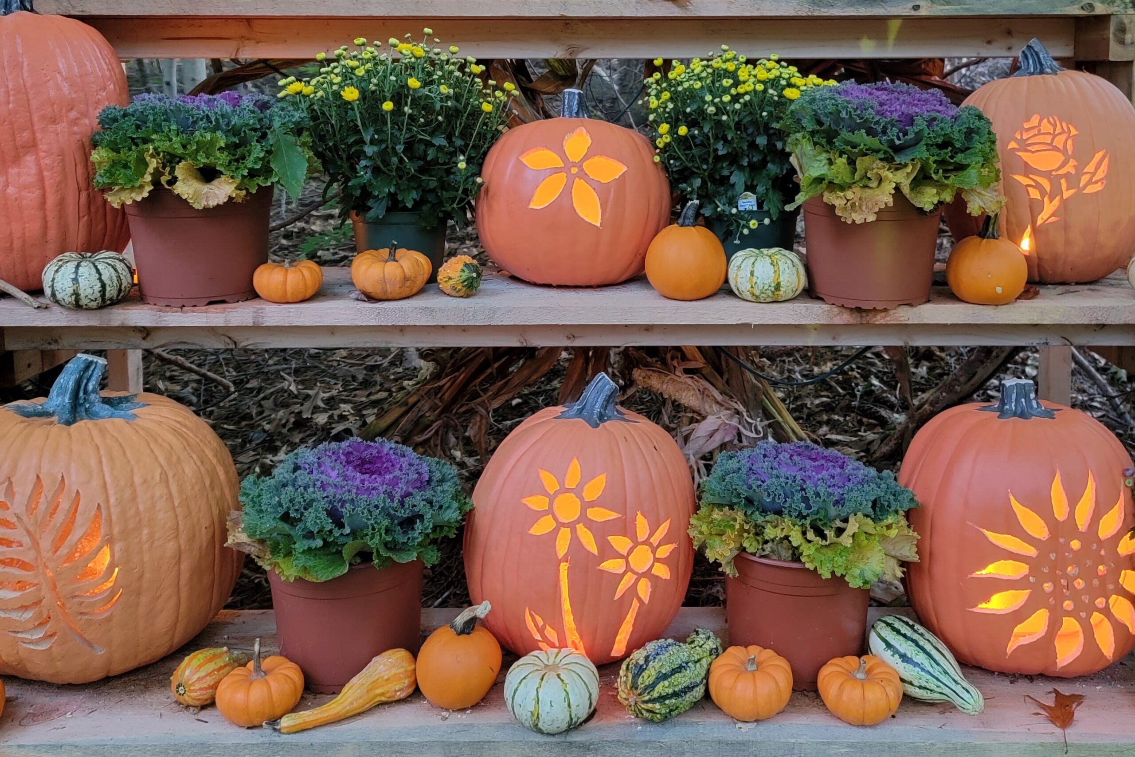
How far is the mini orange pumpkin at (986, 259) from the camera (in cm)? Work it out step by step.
Endpoints: (986, 215), (986, 304)
Actual size ≈ 20.8 cm
Size in pixels = 304 - 215 = 89 px
Focal length ≈ 980 px
Depth = focal length × actual size / size in pixels = 980 × 20.8 / 89 = 229.0 cm
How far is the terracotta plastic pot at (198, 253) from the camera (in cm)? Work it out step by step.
Endpoints: (132, 244), (268, 244)
Actual size ≈ 32.0 cm
Size in pixels = 268 - 132 = 136 px
Depth = focal length × actual size / size in pixels = 980 × 32.0 / 136 = 230.6 cm
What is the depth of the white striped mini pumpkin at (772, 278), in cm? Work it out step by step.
Endpoints: (727, 274), (806, 274)
Actual size ≈ 18.7 cm
Size in pixels = 806 - 727 = 79 px
Depth = focal length × actual size / size in pixels = 980 × 18.7 / 79 = 232.0 cm
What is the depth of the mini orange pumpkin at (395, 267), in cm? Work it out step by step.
Endpoints: (350, 271), (431, 271)
Actual size ≈ 19.3 cm
Size in pixels = 431 - 350 = 81 px
Depth = focal length × actual size / size in pixels = 980 × 19.3 / 81 = 233.5 cm
